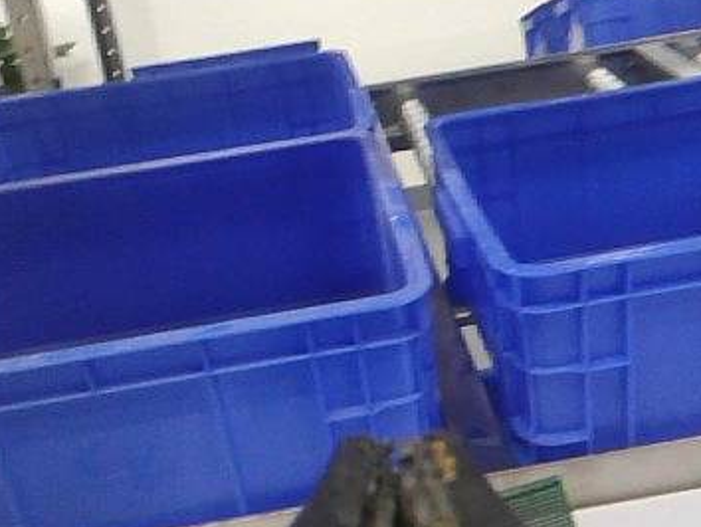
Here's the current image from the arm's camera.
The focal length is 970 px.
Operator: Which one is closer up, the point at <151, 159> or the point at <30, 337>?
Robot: The point at <30, 337>.
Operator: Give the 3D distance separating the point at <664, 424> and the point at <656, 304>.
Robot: 97 mm.
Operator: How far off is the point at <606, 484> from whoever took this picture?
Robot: 652 mm.
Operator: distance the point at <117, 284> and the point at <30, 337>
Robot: 98 mm.
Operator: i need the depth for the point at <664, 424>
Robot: 651 mm.
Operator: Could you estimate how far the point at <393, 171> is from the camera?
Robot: 772 mm.
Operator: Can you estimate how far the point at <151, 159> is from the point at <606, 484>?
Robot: 703 mm.
